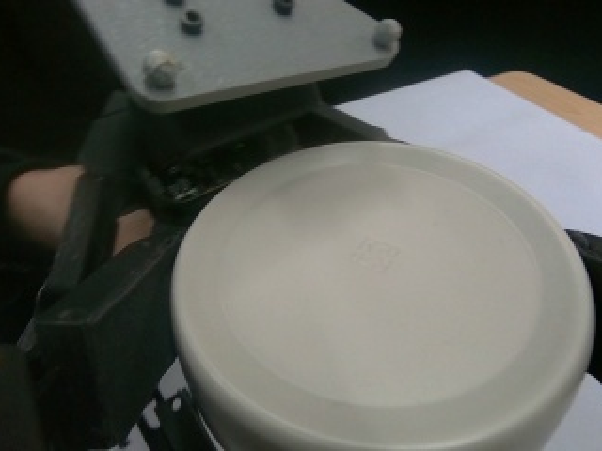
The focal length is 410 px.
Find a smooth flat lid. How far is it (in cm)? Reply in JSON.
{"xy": [377, 273], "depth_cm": 7.4}
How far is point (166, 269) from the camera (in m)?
0.077
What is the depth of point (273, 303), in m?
0.069
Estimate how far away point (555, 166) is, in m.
0.397
